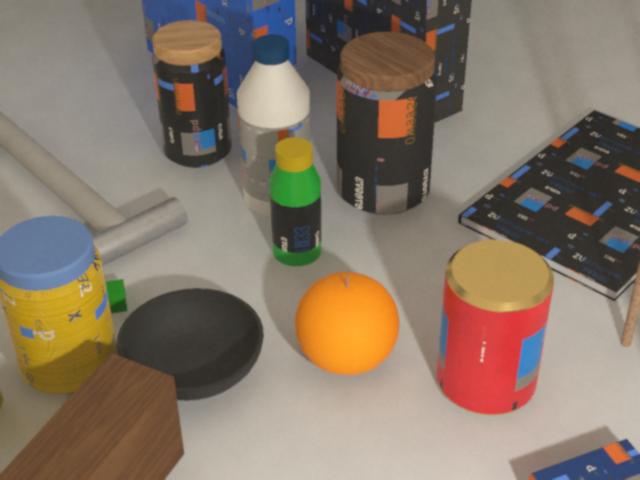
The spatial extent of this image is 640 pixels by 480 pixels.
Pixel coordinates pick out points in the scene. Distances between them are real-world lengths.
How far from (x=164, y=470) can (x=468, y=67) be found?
618mm

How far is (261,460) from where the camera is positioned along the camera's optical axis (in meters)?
0.74

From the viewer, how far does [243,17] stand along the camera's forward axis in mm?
1012

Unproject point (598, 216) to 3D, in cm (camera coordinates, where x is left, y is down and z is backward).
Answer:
(-24.5, -2.1, -93.1)

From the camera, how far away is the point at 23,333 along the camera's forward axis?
0.75 metres

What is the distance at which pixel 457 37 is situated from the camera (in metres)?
1.02

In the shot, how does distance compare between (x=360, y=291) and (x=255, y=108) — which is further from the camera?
(x=255, y=108)

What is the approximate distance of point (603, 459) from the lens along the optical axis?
2.291ft

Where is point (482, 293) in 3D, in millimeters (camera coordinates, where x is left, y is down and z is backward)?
(-108, 36, -705)

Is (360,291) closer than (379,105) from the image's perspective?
Yes

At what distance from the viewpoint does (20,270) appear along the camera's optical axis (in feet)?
2.35

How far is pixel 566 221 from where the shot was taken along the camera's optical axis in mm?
926

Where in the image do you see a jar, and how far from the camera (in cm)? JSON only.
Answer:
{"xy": [385, 122], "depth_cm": 88.4}

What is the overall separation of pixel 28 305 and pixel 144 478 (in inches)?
5.64

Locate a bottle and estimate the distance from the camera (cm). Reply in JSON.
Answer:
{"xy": [269, 115], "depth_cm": 88.6}

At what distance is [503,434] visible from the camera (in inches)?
29.63

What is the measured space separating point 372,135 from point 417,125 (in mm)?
39

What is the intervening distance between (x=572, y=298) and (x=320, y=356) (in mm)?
231

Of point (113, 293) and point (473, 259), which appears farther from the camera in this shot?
point (113, 293)
